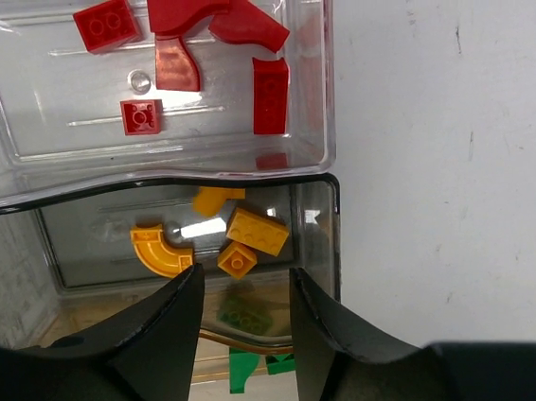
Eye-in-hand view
width across the red brick @ (271, 95) = 1.6 cm
the red brick @ (271, 95) max extent = 3.4 cm
measured distance the red brick @ (271, 95) to the green bricks @ (241, 367) = 16.1 cm
the green bricks @ (241, 367) depth from viewpoint = 23.2 cm
the red brick @ (271, 95) observed depth = 17.5 cm
